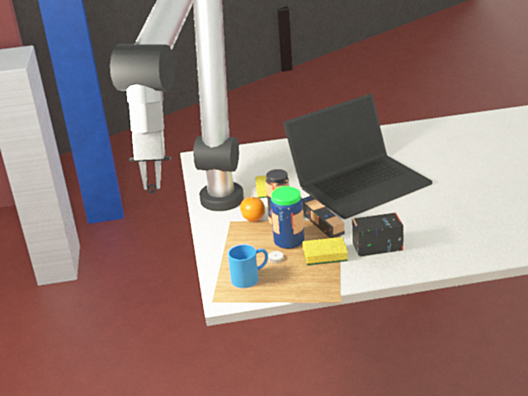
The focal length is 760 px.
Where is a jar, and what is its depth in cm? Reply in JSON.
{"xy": [287, 217], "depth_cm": 195.4}
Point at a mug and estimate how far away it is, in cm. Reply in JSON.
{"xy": [245, 265], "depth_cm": 184.3}
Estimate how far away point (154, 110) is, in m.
1.631
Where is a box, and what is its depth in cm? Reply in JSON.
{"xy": [322, 218], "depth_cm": 205.8}
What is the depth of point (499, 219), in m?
2.059
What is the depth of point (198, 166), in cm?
215.5
